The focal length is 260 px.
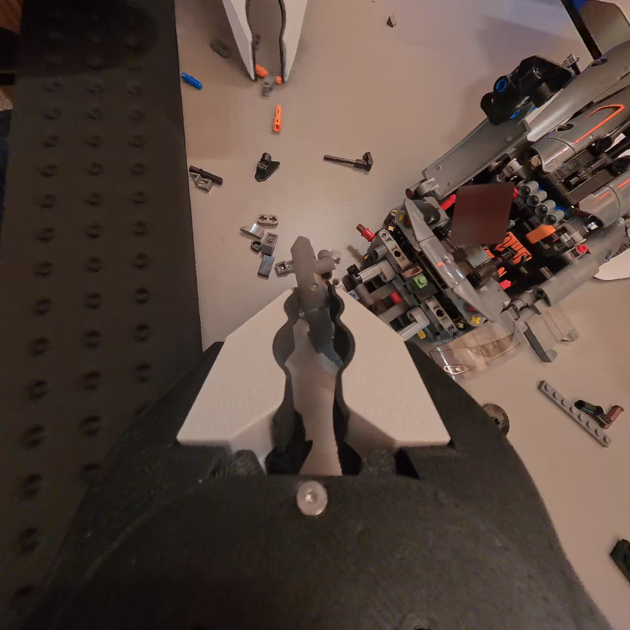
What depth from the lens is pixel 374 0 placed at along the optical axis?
0.956ft

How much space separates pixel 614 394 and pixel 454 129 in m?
0.272

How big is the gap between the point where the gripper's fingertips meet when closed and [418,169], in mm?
174

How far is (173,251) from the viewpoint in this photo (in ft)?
0.538

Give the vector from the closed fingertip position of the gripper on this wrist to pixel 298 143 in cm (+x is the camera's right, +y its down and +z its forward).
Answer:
(-1.5, -13.0, 7.1)

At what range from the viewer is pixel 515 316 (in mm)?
166

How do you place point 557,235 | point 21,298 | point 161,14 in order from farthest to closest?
point 161,14 > point 557,235 > point 21,298

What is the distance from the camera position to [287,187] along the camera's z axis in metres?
0.210

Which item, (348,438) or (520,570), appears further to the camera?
(348,438)

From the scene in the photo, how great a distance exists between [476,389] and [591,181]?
15.0cm

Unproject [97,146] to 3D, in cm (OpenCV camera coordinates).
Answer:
(-13.8, -10.7, 16.8)

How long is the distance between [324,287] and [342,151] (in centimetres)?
15.7

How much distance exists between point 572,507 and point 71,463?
30.5 cm

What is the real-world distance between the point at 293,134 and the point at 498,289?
200 millimetres

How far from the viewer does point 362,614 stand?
0.037 m

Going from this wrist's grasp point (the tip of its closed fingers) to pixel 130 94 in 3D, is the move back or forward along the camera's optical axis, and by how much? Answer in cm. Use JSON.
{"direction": "forward", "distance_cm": 2.9}

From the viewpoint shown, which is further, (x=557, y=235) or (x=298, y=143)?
(x=298, y=143)

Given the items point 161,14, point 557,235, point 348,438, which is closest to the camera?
point 348,438

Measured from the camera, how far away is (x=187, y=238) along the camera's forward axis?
0.571ft

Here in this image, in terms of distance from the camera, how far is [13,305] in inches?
5.40

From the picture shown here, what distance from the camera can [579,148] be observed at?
0.551 ft

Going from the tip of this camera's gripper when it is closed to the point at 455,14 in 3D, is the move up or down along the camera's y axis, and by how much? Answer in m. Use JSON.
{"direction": "up", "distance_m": 0.340}

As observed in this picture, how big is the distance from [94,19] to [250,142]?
132 mm

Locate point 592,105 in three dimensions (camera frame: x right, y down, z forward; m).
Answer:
(0.187, -0.141, 0.178)

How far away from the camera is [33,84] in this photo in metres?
0.170

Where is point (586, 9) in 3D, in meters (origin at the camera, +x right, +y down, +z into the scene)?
(0.382, -0.431, 0.372)

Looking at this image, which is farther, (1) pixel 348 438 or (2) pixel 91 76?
(2) pixel 91 76
